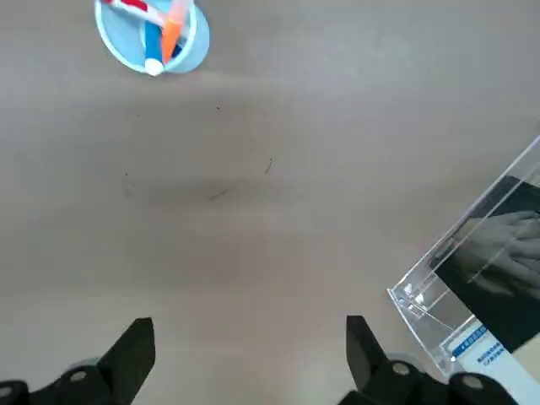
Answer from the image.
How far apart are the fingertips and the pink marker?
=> 30.0 centimetres
